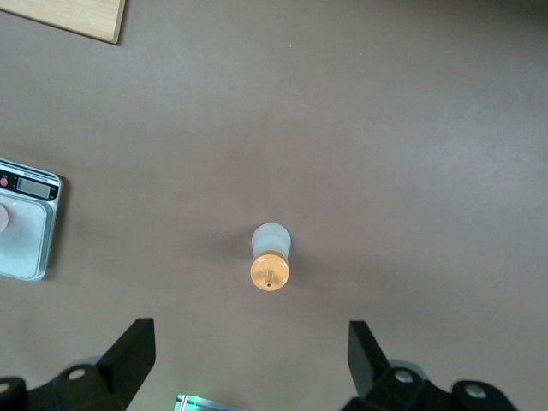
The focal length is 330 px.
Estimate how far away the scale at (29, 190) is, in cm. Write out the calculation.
Actual span ≈ 19.9 cm
Edges: (30, 167), (30, 280)
Apparent span = 280 - 167 = 113 px
Depth = focal length × actual span / apparent span = 330 × 19.9 / 113 = 58.1 cm
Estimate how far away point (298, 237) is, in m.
0.606
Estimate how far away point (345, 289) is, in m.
0.624
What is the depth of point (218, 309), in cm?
63.1
